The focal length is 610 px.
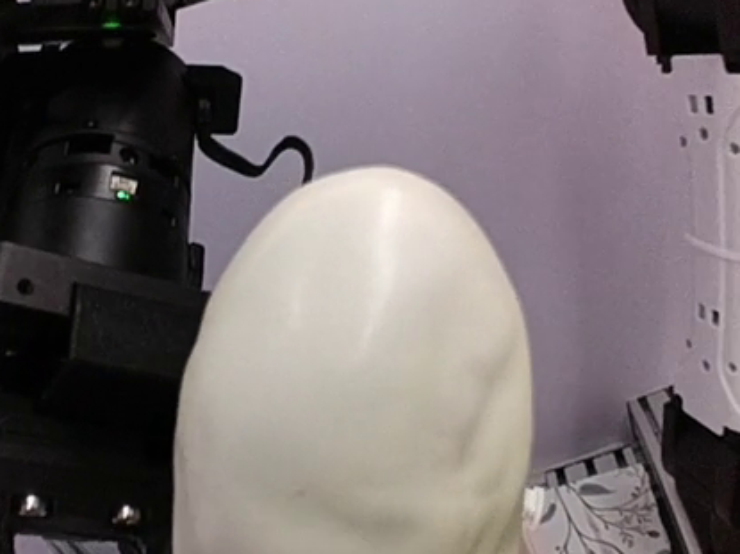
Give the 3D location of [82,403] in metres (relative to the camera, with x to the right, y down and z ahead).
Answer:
(-0.055, 0.024, 0.106)

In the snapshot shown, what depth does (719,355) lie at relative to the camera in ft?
0.889

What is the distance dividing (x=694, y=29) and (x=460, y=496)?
0.255m

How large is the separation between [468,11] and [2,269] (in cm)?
43.5

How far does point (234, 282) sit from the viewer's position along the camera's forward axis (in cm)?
7.2

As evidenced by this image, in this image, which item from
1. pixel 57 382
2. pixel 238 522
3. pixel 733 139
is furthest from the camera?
pixel 733 139

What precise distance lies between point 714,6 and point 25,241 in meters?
0.268

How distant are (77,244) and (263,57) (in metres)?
0.383

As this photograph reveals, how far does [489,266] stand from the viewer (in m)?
0.074

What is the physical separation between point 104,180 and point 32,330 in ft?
0.186

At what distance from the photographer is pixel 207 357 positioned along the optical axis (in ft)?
0.227

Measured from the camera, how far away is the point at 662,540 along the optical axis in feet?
1.306

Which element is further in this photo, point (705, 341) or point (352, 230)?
point (705, 341)

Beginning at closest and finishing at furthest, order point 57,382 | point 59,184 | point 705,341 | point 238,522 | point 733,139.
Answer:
point 238,522 < point 57,382 < point 59,184 < point 733,139 < point 705,341

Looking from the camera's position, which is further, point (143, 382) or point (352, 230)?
point (143, 382)

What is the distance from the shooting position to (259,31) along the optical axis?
1.520 feet

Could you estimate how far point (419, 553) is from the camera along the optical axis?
0.208 ft

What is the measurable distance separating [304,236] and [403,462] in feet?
0.090

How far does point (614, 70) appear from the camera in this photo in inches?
17.82

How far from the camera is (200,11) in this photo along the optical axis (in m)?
0.460

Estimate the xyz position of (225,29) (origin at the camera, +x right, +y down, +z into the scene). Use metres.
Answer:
(-0.117, -0.206, 0.465)

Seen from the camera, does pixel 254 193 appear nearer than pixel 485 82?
No

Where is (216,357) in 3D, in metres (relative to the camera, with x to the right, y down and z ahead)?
(-0.018, 0.009, 0.068)
